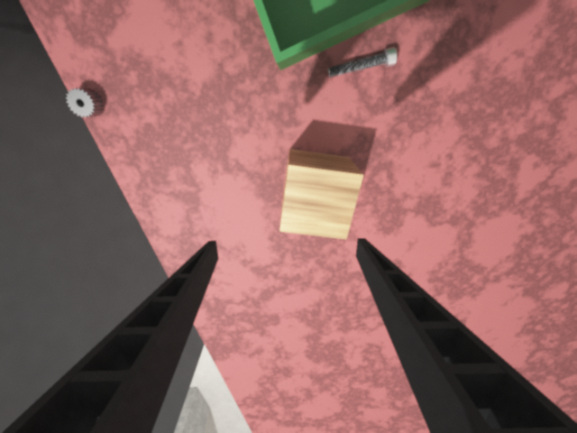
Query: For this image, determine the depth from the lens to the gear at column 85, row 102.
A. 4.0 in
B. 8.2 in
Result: B.
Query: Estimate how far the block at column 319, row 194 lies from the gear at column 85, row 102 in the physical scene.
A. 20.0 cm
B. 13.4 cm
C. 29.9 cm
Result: A.
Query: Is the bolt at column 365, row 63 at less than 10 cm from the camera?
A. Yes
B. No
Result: B.
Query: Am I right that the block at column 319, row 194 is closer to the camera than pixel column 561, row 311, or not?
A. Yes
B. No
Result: A.
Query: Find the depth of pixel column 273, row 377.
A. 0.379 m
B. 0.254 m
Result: A.
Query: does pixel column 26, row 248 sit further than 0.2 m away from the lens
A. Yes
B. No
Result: A.
